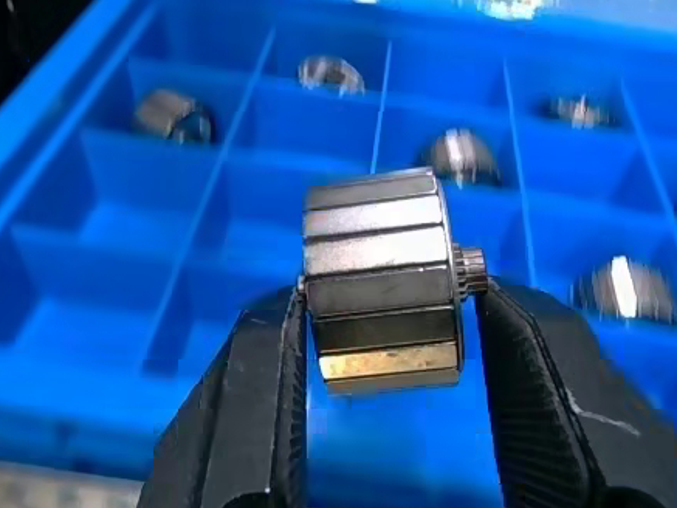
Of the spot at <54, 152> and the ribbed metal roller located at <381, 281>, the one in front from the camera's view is the ribbed metal roller located at <381, 281>.
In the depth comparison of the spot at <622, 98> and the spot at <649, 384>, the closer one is the spot at <649, 384>.
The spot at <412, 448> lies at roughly 14 centimetres from the camera.
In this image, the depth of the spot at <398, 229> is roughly 10 centimetres.
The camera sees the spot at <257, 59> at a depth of 29 centimetres.
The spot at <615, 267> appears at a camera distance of 21 centimetres.
